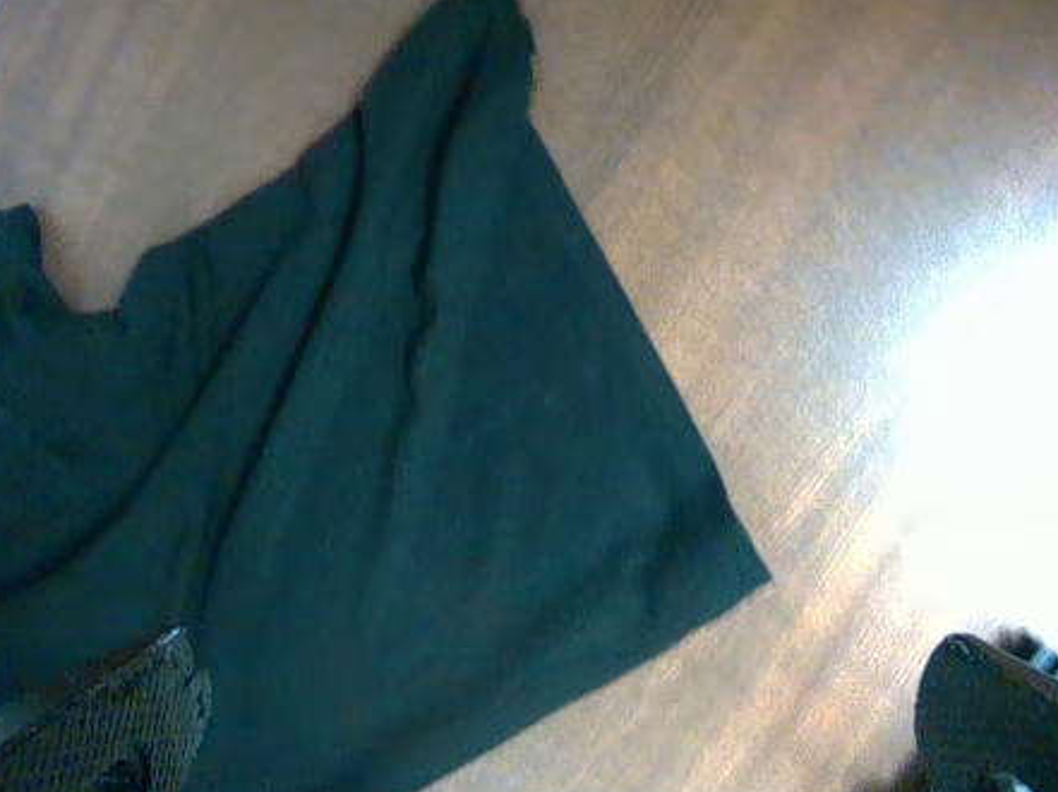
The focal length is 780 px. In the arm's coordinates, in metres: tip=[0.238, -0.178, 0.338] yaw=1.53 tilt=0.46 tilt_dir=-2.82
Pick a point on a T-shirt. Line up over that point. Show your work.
T-shirt: pixel (277, 440)
Spot straight below the gripper: (667, 448)
Gap right in the image ≈ -0.238 m
Gap up in the image ≈ 0.000 m
Image right, in the arm's axes = (cos(yaw), sin(yaw)) = (cos(1.53), sin(1.53)) = (0.041, 0.999)
Image up, in the arm's axes = (-sin(yaw), cos(yaw)) = (-0.999, 0.041)
Move = gap right · image right + gap up · image up = -0.238 · (0.041, 0.999) + 0.000 · (-0.999, 0.041) = (-0.010, -0.238) m
Goal = tip + move = (0.238, -0.178) + (-0.010, -0.238) = (0.228, -0.416) m
Length of the move = √((-0.010)² + (-0.238)²) = 0.238 m
Lined up before the move (within 0.02 m)? 0.238 ≥ 0.02, so no
